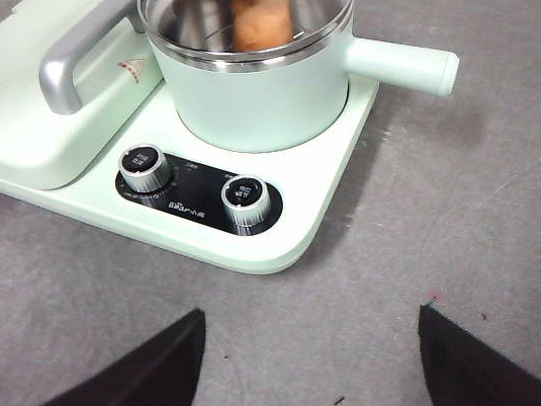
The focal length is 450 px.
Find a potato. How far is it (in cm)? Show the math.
Pixel: (260, 17)
Edges: (233, 17), (289, 10)
Size in pixels = √((289 − 233)² + (17 − 10)²) = 56 px
True size ≈ 4.2 cm
Distance from the camera = focal length × true size ÷ size in pixels = 450 × 4.2 ÷ 56 = 33.8 cm
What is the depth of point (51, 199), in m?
0.351
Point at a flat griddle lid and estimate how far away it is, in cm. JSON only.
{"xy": [19, 104], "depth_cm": 35.7}
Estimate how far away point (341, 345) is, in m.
0.332
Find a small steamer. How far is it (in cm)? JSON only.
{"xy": [267, 87], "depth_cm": 31.6}
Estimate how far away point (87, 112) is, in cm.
35.3
